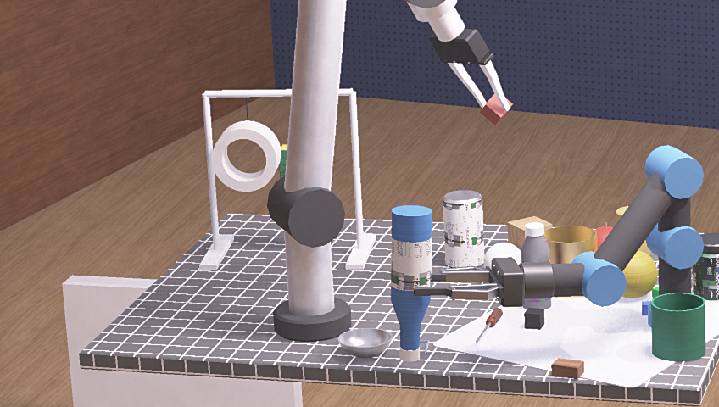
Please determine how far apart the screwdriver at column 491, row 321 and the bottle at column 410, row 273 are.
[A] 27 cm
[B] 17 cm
A

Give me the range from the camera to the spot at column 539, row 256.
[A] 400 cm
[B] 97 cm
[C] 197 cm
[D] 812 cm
A

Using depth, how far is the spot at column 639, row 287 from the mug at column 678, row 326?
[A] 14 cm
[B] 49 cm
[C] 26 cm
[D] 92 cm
C

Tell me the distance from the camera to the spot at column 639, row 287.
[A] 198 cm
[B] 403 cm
B

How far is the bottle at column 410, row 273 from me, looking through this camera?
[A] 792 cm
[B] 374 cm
B

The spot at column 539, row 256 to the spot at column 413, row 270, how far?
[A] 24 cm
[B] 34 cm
B

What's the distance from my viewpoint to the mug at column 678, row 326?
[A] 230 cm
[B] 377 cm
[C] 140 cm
B

